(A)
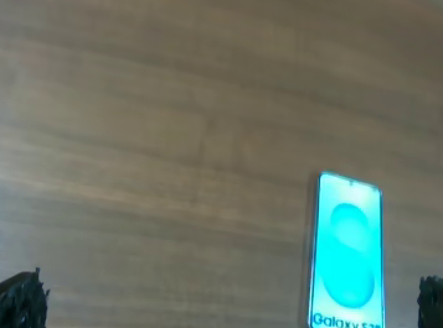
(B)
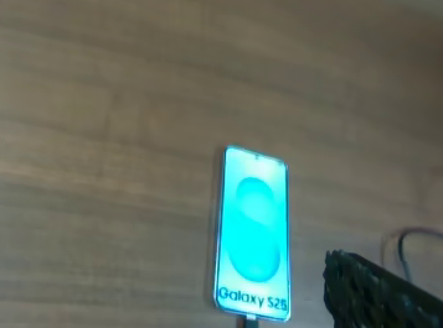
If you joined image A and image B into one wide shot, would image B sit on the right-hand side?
Yes
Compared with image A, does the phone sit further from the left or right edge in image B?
Right
